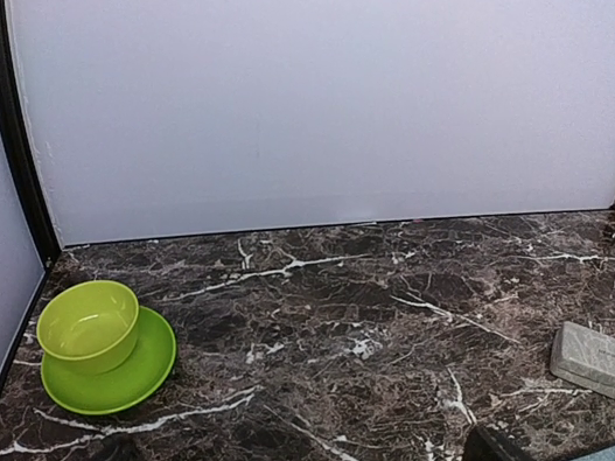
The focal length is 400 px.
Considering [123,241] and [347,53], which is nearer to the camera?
[347,53]

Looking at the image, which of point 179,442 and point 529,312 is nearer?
point 179,442

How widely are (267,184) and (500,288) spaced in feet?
1.185

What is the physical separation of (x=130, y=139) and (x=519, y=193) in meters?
0.674

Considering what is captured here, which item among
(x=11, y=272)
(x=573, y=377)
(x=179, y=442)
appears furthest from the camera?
(x=11, y=272)

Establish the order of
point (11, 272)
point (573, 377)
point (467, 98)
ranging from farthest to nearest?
point (467, 98) → point (11, 272) → point (573, 377)

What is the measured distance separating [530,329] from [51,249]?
698 millimetres

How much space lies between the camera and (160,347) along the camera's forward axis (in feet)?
1.256

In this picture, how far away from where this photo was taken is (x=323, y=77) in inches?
20.21

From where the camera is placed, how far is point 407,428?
32.6 cm

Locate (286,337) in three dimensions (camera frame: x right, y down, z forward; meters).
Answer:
(-0.022, 0.115, 0.420)

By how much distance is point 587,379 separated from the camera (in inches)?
13.41

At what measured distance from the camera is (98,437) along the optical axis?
0.296 meters

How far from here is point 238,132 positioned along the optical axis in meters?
0.533

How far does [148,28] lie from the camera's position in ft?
1.416

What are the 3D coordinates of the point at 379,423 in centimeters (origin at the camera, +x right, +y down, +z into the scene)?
(6.7, 17.4, 33.1)

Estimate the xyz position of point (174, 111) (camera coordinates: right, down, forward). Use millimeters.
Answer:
(-176, -159, 498)

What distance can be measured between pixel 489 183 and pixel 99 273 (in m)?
0.647

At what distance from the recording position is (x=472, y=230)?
0.625 m

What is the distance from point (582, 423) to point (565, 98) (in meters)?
0.551

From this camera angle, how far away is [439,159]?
61.6 centimetres

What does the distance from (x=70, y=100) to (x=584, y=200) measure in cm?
97.5

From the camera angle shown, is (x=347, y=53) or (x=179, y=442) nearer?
(x=179, y=442)
